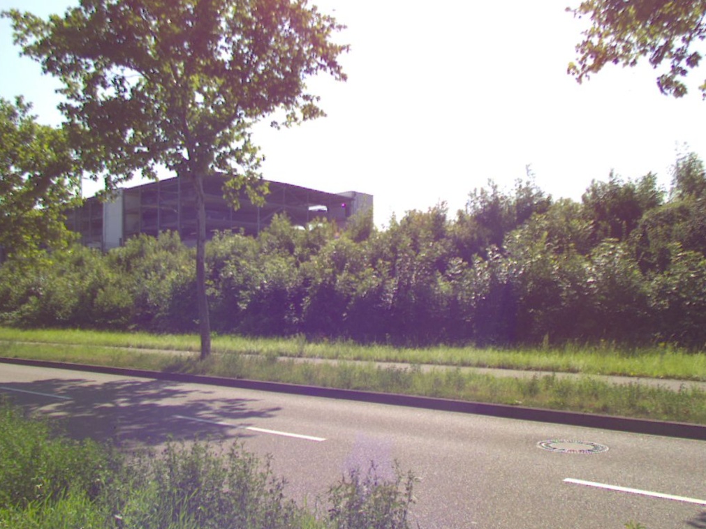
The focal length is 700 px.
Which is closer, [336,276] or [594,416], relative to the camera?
[594,416]

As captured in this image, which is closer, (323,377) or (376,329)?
(323,377)

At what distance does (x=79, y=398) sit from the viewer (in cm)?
1164

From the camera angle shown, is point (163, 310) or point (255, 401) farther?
point (163, 310)

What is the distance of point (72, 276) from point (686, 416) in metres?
48.2

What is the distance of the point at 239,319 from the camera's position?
33591mm

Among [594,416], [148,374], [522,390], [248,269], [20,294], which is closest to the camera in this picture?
[594,416]

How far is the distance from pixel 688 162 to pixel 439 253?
987 cm

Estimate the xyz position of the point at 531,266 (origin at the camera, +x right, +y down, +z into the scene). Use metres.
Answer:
(5.97, 0.09, 23.82)

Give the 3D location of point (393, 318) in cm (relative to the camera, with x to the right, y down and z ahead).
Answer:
(152, 201, 2666)

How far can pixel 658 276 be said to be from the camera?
21.5 meters

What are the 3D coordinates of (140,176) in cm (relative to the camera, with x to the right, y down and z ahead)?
(-638, -256, 2071)

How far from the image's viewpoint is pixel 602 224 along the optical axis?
26.2 meters

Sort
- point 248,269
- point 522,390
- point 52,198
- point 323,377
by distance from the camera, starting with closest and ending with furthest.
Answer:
1. point 522,390
2. point 323,377
3. point 52,198
4. point 248,269

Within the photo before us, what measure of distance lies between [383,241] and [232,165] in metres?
11.0

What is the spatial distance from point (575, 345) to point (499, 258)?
4751 mm

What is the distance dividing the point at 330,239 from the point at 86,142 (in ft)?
58.1

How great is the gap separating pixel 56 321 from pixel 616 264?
111 feet

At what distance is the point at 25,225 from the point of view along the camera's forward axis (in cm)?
2818

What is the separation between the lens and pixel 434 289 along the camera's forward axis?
2525 cm

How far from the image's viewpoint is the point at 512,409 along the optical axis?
984 cm

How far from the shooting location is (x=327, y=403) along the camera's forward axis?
1103 centimetres

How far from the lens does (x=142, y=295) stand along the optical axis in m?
39.7
